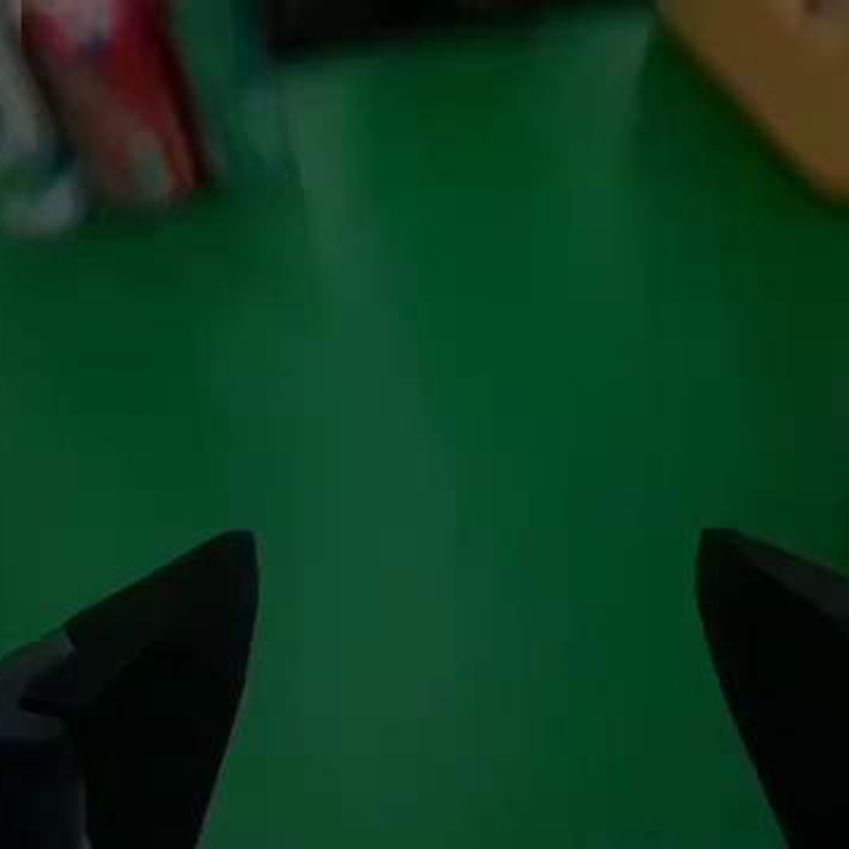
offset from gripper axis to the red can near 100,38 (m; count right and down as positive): [-0.150, -0.103]
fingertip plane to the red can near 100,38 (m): 0.311
